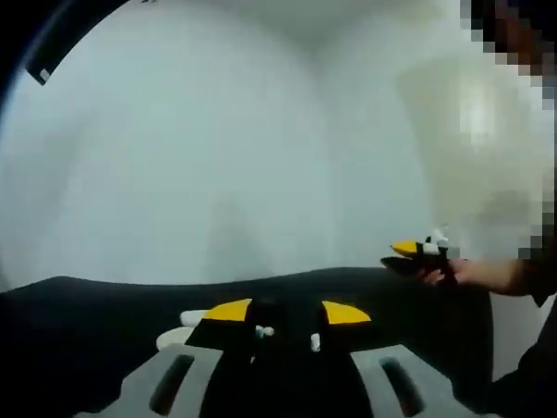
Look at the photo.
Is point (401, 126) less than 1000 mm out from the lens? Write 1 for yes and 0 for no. 1
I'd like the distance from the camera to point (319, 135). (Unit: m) 1.019 m
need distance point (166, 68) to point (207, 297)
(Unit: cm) 89.2 cm
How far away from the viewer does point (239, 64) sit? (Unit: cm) 79.5 cm
